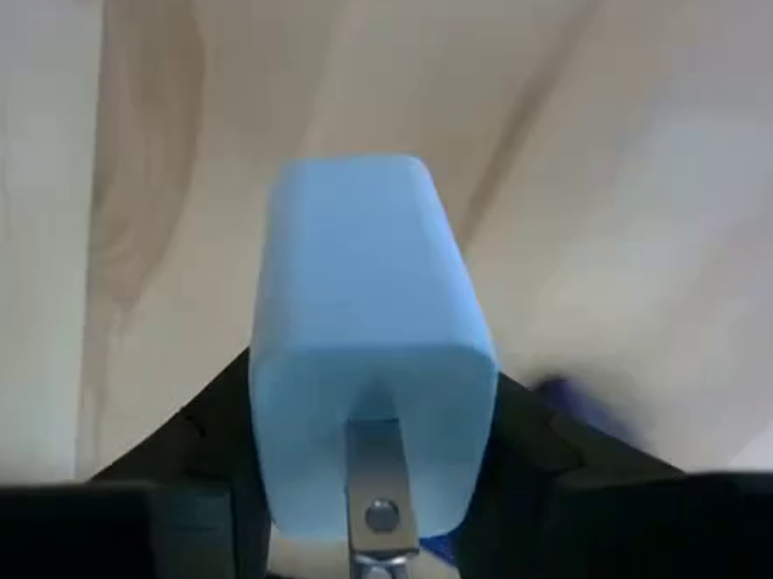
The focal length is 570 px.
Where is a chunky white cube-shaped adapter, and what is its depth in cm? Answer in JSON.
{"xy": [371, 348], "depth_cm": 6.0}
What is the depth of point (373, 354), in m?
0.060
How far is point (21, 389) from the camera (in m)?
0.174
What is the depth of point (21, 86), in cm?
12.2
